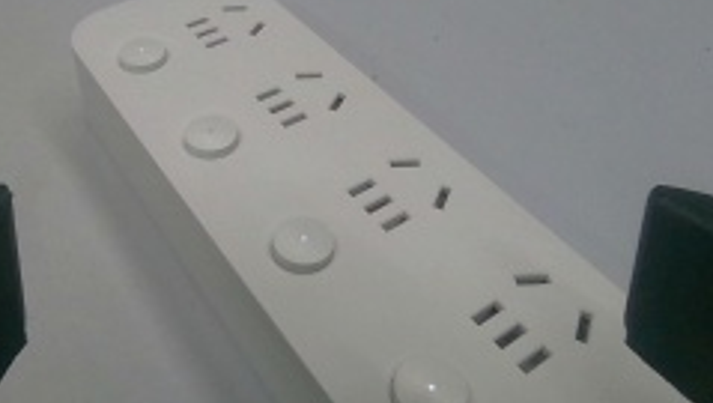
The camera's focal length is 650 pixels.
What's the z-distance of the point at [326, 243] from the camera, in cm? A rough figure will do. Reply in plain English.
From the lens, the point at [326, 243] is about 15cm away.
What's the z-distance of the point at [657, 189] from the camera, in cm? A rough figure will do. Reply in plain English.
From the lens, the point at [657, 189] is about 9cm away.
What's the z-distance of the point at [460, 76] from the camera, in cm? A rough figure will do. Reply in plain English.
From the lens, the point at [460, 76] is about 25cm away.
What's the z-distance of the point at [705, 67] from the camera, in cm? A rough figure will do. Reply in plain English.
From the lens, the point at [705, 67] is about 27cm away.
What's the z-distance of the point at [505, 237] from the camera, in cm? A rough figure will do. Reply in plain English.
From the lens, the point at [505, 237] is about 15cm away.
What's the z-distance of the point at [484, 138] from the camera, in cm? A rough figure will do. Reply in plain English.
From the lens, the point at [484, 138] is about 22cm away.
